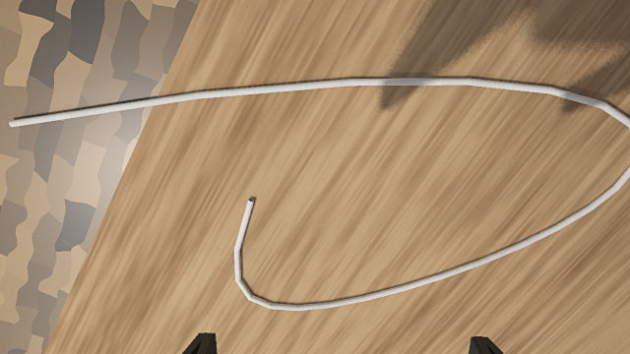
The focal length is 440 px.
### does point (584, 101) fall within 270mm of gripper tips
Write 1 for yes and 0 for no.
1

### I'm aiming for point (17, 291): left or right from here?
Left

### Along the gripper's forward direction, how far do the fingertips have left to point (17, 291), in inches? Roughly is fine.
4in

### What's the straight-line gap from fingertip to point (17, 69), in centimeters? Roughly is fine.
18cm

